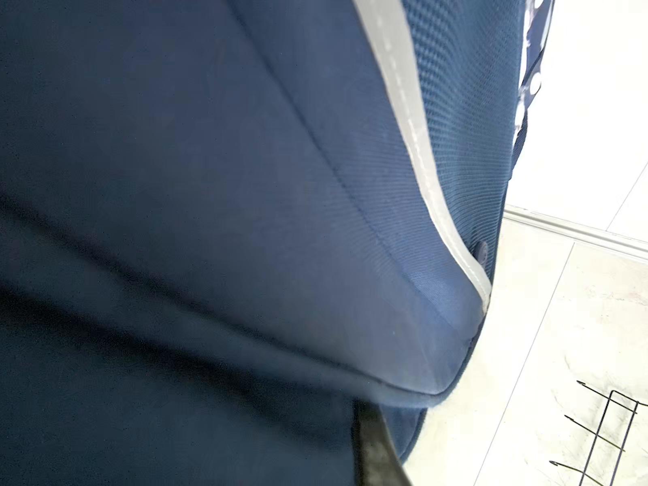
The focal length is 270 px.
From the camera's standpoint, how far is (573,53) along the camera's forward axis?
368 mm

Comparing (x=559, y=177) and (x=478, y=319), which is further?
(x=559, y=177)

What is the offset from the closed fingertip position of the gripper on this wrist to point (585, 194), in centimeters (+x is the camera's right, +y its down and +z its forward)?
(59.5, -15.2, 48.4)

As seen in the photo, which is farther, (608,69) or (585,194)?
(585,194)

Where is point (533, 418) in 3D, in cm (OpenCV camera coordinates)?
(49.6, 38.8, 61.7)

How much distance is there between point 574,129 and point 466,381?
1.984 feet

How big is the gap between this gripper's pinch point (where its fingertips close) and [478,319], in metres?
0.095

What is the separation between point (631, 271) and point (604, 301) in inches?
3.70

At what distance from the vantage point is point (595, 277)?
651 millimetres

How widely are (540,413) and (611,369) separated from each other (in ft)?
0.595

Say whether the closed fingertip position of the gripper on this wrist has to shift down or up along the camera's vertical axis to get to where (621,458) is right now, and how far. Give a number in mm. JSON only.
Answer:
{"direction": "down", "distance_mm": 364}

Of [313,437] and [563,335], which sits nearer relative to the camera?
[313,437]

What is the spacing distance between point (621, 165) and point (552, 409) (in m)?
0.520

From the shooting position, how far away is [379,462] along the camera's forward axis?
6.2 cm

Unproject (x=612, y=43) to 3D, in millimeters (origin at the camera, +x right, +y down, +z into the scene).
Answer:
(392, -254, 334)

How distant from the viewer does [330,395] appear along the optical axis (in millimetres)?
78

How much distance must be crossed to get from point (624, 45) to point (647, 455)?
71.1cm

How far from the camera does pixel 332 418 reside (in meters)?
0.077

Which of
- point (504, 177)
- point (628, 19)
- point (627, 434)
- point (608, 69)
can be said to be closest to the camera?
point (504, 177)

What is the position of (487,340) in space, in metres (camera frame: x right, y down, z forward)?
(0.452, 0.251, 0.725)

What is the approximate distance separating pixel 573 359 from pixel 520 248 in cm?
28.9

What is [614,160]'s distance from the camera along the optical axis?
18.65 inches

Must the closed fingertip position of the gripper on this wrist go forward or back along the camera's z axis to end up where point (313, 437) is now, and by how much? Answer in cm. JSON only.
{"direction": "back", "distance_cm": 2.6}

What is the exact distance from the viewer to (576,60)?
0.375 metres

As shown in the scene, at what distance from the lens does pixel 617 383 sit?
22.19 inches

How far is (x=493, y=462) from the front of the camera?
625 mm

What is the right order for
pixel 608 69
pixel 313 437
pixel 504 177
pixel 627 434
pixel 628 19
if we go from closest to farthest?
pixel 313 437 → pixel 504 177 → pixel 628 19 → pixel 608 69 → pixel 627 434
